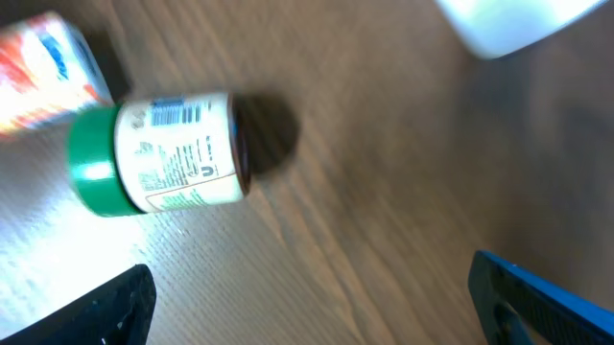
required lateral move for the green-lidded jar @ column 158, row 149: left
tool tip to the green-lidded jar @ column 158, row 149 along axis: 7.5 cm
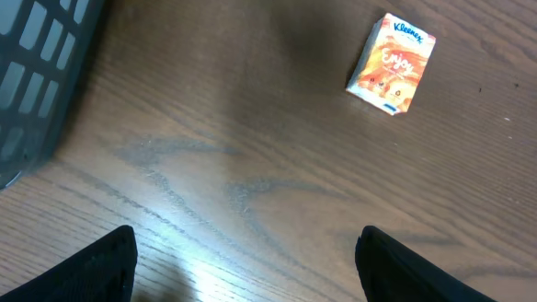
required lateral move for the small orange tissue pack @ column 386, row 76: right
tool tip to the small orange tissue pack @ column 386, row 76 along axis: 17.4 cm
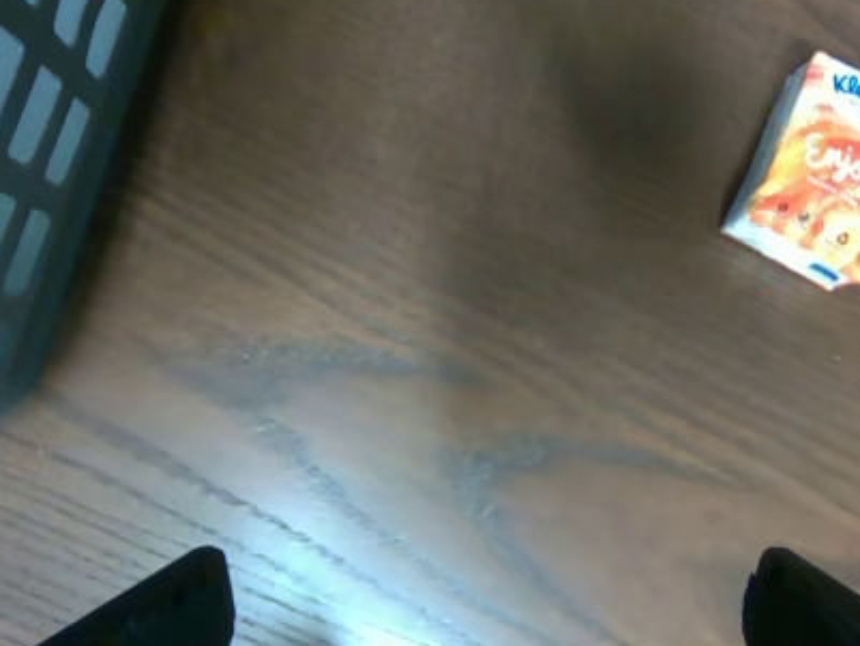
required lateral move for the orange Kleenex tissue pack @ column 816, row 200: right
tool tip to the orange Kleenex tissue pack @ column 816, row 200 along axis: 17.5 cm
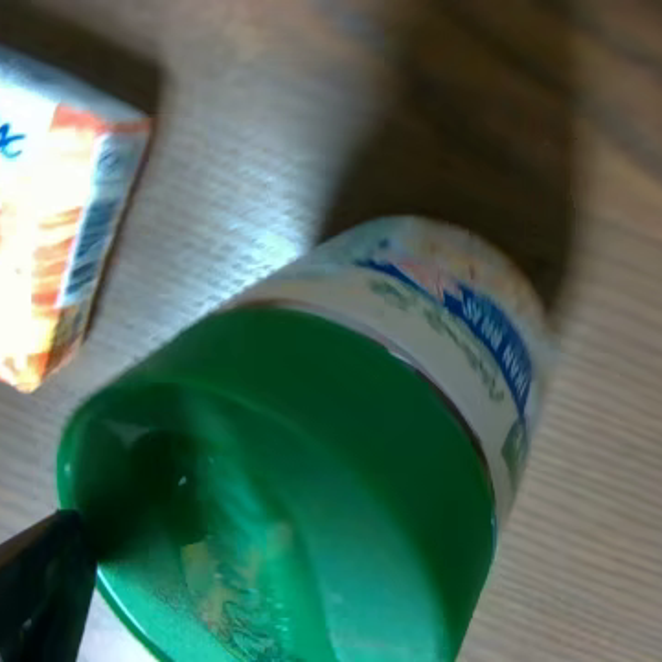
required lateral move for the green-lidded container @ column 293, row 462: left
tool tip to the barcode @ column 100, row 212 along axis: 6.7 cm
